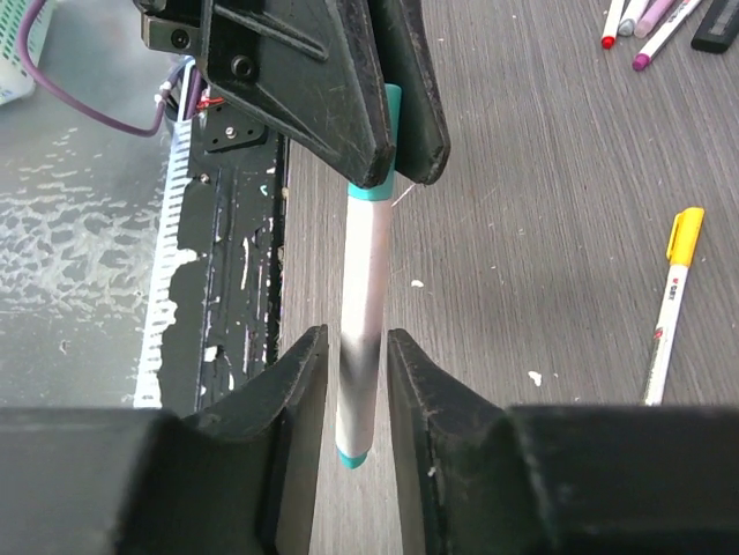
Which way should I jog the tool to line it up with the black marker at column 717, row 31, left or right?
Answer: Pretty sure it's right.
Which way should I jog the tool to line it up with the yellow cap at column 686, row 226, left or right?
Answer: Pretty sure it's right.
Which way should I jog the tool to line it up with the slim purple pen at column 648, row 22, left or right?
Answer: Pretty sure it's right.
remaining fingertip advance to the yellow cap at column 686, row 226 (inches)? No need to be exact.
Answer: Roughly 5 in.
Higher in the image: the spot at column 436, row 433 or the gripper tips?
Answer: In the image, the gripper tips appear higher than the spot at column 436, row 433.
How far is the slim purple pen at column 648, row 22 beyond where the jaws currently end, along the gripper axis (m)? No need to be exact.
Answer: 0.29 m ahead.
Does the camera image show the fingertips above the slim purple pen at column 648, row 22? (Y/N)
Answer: N.
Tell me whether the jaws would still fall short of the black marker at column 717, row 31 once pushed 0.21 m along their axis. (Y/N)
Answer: Y
